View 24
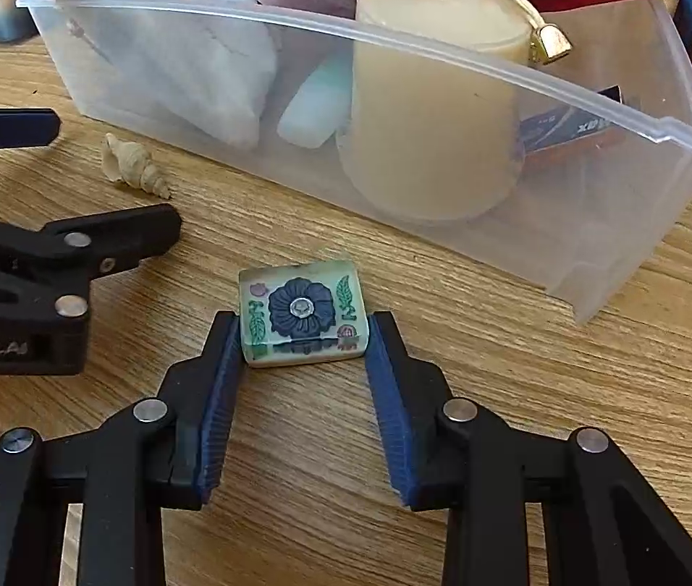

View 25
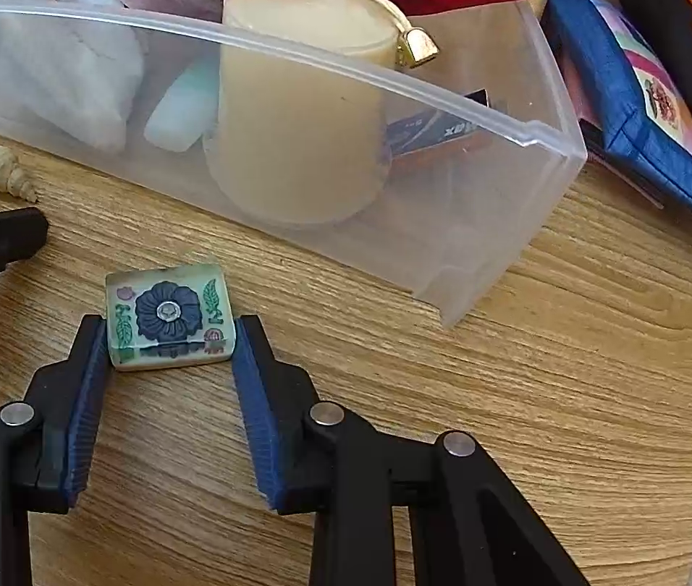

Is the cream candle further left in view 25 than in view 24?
yes

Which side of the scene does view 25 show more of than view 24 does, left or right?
right

